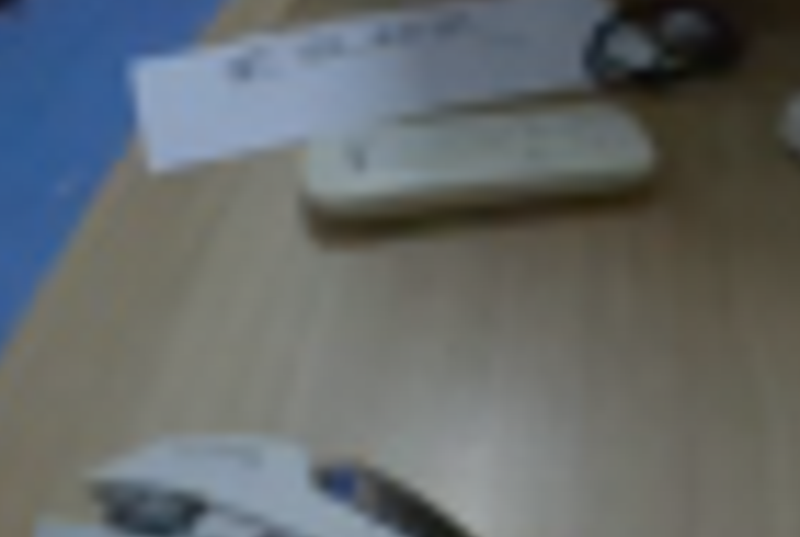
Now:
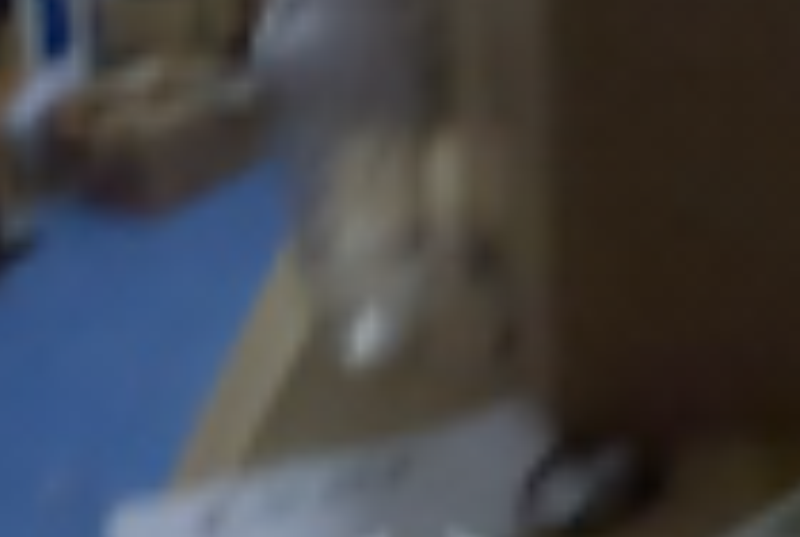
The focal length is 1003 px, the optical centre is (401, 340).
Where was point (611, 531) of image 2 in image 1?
[688, 81]
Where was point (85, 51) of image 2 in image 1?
out of view
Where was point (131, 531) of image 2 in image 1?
[156, 78]
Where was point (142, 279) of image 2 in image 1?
out of view
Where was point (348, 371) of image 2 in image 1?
out of view
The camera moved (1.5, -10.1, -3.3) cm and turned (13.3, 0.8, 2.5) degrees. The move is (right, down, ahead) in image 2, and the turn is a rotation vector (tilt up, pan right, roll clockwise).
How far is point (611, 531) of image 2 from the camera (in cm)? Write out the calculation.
In image 1: (688, 81)
Lens distortion: too large to triangulate
Estimated depth ≈ 43.7 cm
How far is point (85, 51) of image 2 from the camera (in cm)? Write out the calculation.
In image 1: out of view, so can't triangulate
Estimated depth ≈ 304.0 cm
